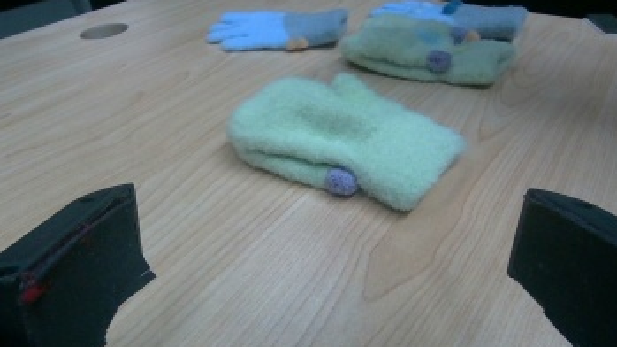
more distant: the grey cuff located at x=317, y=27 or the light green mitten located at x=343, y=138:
grey cuff
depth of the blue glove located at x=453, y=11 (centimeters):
34.9
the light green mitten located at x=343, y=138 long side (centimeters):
11.0
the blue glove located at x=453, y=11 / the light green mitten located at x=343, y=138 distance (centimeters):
23.8
